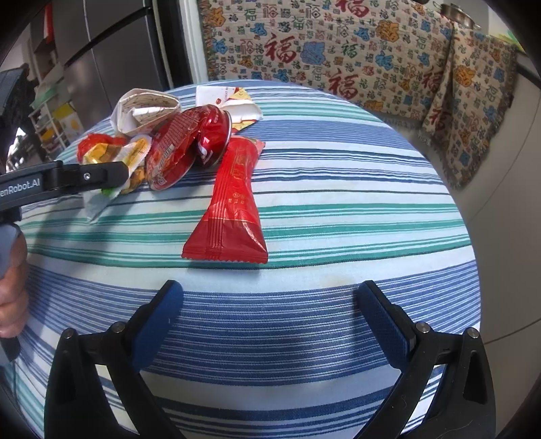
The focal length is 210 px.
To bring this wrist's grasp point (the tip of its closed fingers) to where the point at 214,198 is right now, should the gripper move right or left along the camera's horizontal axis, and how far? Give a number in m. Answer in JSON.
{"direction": "left", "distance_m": 0.030}

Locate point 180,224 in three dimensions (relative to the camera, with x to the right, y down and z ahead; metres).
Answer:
(-0.064, 0.001, 0.141)

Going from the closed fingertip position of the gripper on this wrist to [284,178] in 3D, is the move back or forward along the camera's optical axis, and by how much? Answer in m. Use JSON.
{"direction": "forward", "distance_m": 0.038}

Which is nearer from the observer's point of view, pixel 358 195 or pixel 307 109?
pixel 358 195

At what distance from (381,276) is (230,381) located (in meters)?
0.11

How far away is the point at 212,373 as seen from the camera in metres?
0.08

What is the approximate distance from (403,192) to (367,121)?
0.453ft

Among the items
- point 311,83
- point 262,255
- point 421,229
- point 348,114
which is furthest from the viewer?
point 311,83

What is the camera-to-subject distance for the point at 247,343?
0.312 ft

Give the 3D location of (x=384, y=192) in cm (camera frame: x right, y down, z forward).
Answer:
(10.0, -2.6, 15.8)

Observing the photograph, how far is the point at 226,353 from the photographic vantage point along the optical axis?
9.2 centimetres

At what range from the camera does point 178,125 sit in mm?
143

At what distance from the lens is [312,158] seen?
0.604ft

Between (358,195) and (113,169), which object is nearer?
(113,169)

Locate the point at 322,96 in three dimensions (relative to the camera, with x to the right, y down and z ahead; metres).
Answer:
(0.089, -0.209, 0.291)

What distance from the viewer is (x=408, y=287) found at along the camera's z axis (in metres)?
0.11

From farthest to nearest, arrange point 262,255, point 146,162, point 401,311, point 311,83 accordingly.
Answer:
point 311,83 → point 146,162 → point 262,255 → point 401,311

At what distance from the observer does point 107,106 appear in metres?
0.77

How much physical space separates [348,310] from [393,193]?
113mm

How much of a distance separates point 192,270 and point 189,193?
68 millimetres

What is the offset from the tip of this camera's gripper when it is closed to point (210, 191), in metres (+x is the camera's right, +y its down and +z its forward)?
(-0.048, -0.061, 0.031)

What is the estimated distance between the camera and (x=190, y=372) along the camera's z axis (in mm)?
83

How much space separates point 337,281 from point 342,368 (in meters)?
0.05

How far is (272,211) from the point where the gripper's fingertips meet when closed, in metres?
0.05

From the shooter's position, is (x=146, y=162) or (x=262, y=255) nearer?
(x=262, y=255)

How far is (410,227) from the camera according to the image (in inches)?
5.36

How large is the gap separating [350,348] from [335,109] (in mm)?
291
